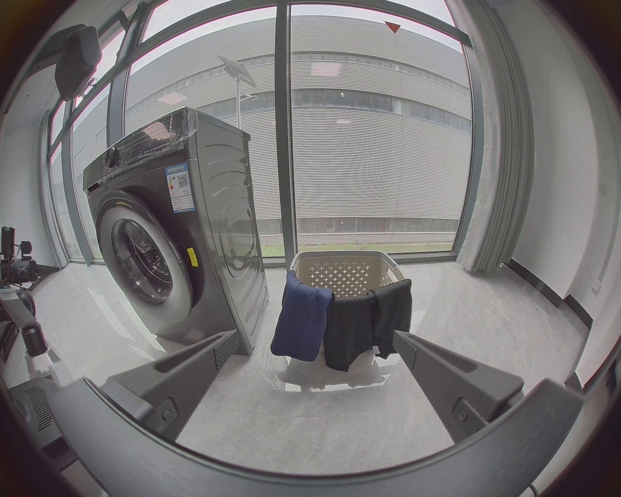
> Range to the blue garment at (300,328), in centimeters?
about 47.8 cm
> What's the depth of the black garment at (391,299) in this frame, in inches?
about 17.6 in
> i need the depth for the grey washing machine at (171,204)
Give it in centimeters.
about 32.3 cm
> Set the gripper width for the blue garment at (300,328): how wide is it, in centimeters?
about 13.8 cm
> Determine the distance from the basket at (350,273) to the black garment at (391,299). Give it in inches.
about 11.2 in
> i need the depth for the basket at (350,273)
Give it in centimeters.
about 72.2 cm
